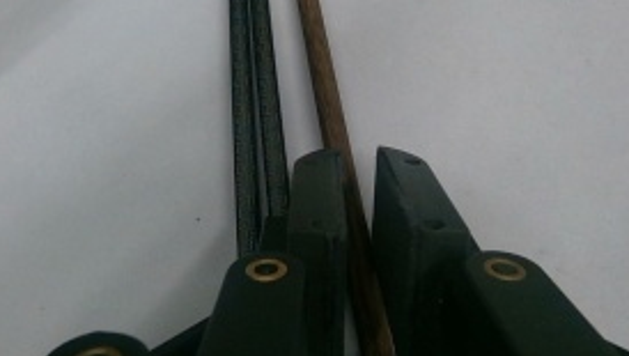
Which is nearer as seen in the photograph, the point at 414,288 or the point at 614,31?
the point at 414,288

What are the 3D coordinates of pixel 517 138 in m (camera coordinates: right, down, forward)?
(0.051, -0.010, 0.124)

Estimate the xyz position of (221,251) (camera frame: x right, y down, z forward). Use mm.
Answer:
(-21, 17, 115)

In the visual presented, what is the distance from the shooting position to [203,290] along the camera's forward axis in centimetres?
11.2

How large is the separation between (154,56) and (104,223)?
0.150ft

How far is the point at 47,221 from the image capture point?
116mm

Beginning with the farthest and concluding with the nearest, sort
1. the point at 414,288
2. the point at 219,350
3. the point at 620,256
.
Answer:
1. the point at 620,256
2. the point at 414,288
3. the point at 219,350

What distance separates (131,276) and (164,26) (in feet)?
0.218

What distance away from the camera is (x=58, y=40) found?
0.431 ft

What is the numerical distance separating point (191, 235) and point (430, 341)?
0.061 metres

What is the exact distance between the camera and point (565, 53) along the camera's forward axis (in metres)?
0.132

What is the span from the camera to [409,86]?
12.8 cm

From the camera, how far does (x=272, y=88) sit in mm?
125

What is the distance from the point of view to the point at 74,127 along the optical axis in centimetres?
12.4

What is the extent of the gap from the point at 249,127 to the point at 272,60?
20 mm

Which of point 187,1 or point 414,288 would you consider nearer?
point 414,288

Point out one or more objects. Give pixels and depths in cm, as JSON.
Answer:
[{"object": "brown chopstick", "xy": [320, 99], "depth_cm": 12.6}]

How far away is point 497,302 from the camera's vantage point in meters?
0.063
